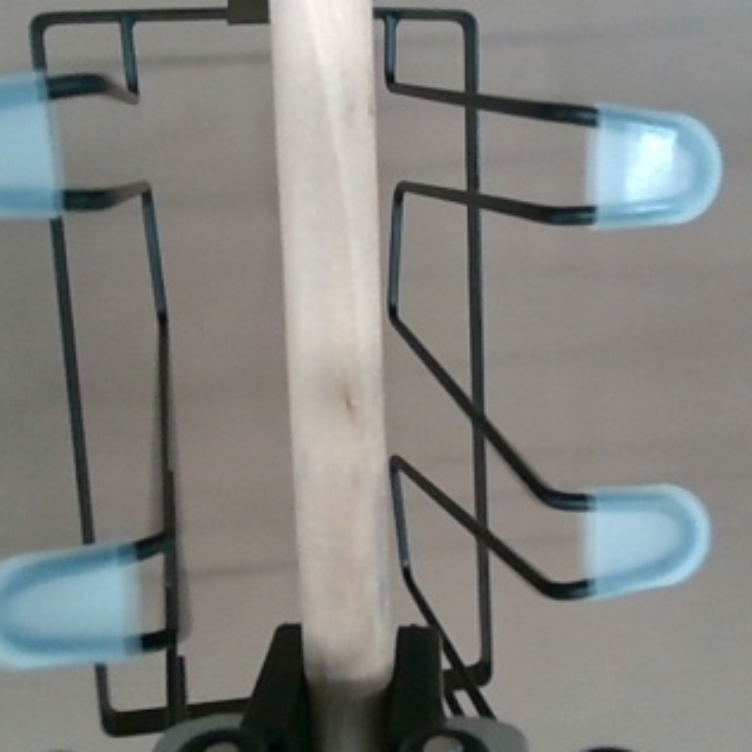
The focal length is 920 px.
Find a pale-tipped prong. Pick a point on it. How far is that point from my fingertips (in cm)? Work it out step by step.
Where the fingertips would meet: at (357, 678), depth ≈ 16.4 cm
Pale-tipped prong: at (62, 606), depth ≈ 14.9 cm
Forward = object depth − fingertip depth = 14.9 − 16.4 = -1.5 cm
Right of the fingertips ≈ -4.7 cm
Down from the fingertips ≈ -1.7 cm
Total distance = √(forward² + right² + down²) = √((-1.5)² + (-4.7)² + (-1.7)²) = 5.2 cm
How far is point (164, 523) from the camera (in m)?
0.359
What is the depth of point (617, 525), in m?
0.158
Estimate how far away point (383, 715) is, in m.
0.138
